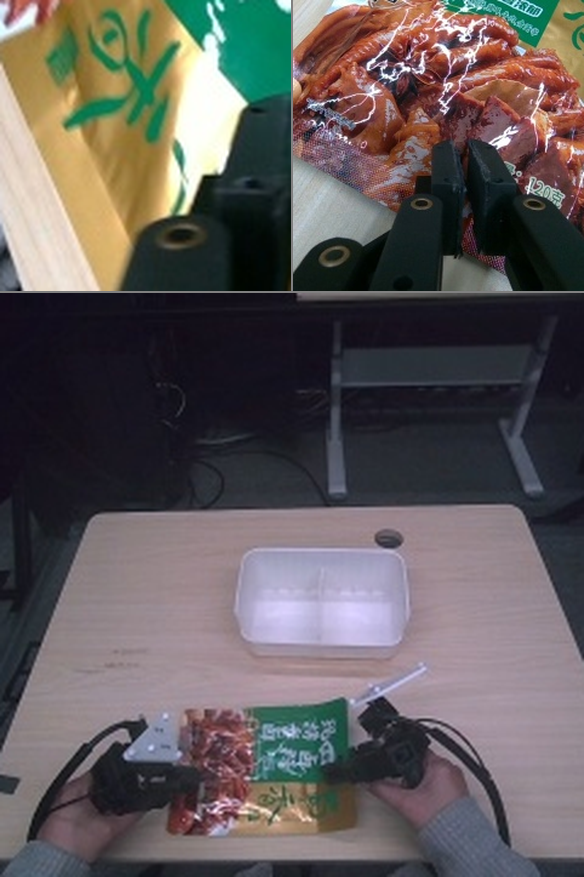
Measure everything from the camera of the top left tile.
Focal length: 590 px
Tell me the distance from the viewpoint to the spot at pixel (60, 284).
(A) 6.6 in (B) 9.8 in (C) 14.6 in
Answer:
(A) 6.6 in
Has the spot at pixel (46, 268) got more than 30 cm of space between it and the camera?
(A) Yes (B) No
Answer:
(B) No
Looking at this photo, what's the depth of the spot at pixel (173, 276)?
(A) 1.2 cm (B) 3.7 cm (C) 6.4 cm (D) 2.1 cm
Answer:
(C) 6.4 cm
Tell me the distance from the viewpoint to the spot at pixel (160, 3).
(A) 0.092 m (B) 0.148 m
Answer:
(B) 0.148 m
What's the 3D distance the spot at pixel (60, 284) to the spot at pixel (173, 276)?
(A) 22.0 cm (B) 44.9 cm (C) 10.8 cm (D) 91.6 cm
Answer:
(C) 10.8 cm
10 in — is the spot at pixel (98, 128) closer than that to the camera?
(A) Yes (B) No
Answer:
(A) Yes
